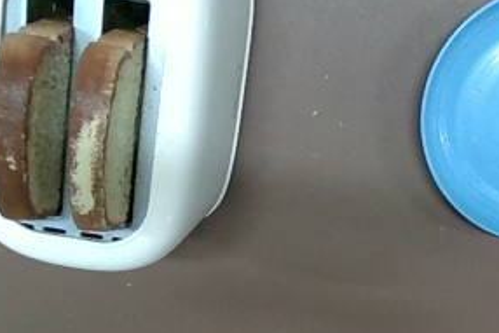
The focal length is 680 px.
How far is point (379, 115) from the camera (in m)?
0.539
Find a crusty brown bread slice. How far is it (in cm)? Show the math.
Pixel: (34, 54)
Opposite edges: (21, 219), (34, 23)
Size in the image = √((34 − 21)² + (219 − 23)²) = 196 px
Physical size ≈ 10.2 cm
Depth = focal length × physical size ÷ size in the image = 680 × 10.2 ÷ 196 = 35.4 cm
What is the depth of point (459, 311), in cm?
58.0
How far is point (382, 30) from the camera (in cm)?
52.2
